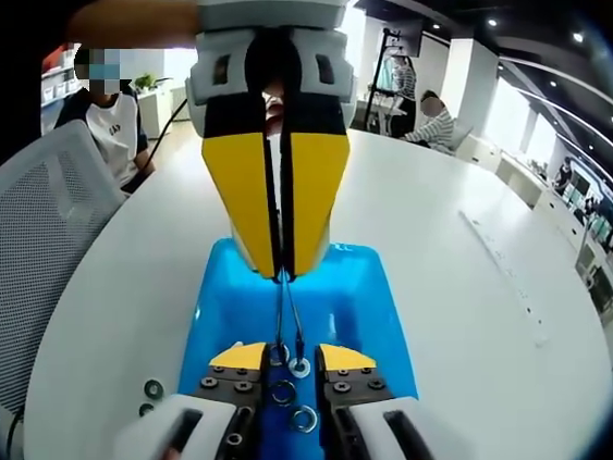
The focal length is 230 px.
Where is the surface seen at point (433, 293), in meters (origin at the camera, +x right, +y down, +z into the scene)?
(0.138, 0.066, 0.214)

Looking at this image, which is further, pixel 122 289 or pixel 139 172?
pixel 139 172

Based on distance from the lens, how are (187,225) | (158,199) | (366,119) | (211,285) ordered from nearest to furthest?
(211,285) → (187,225) → (158,199) → (366,119)

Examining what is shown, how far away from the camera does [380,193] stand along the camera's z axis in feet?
1.210

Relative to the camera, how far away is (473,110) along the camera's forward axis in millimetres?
2856

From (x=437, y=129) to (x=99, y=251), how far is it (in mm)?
2325

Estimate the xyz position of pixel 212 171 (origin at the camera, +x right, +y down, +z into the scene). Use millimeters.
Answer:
(-30, -19, 68)

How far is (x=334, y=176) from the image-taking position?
0.239ft

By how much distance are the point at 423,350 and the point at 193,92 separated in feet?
0.769

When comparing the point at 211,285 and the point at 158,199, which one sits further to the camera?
the point at 158,199

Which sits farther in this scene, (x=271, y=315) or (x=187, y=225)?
(x=187, y=225)

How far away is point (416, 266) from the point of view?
0.242m

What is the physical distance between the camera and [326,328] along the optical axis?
168 millimetres

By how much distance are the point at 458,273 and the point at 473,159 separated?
3843 millimetres

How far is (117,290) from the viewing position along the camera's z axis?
0.157m

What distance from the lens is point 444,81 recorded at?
119.29 inches

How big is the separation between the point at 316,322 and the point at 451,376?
134 mm

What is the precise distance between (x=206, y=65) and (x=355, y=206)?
0.273m

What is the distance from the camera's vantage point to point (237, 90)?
0.245 feet

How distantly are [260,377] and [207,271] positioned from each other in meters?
0.083

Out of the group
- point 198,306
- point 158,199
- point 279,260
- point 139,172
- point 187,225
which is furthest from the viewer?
point 139,172

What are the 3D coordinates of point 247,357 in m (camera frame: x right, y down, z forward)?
(-0.025, 0.055, 0.087)

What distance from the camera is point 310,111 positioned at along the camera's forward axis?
7.7 cm
